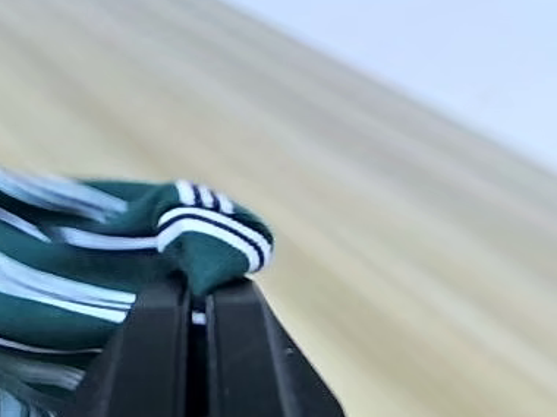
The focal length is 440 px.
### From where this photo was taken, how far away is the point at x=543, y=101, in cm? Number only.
61.8

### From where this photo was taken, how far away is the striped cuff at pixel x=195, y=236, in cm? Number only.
8.7

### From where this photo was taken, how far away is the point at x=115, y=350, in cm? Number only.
6.4

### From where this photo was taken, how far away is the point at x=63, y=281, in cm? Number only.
10.2

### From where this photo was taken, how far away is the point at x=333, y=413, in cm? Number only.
6.2

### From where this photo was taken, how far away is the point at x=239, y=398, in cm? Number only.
6.1

